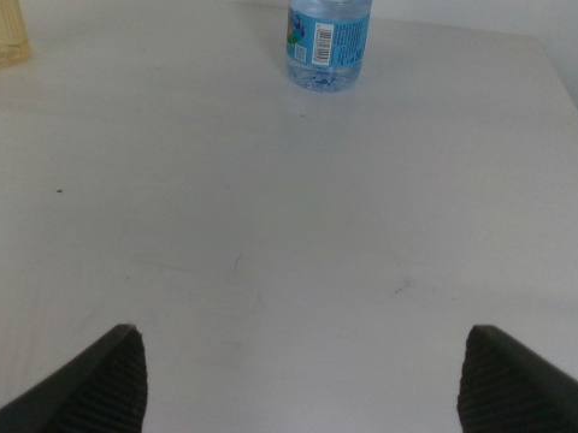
Q: Sideways move to line up with the bottle at [328, 25], please.
A: 1.2 in right
Q: Find the depth of the bottle at [328, 25].
A: 17.1 in
Q: how far is the bottle at [328, 25] off the gripper line vertically in the hand cam
A: 2.5 in up
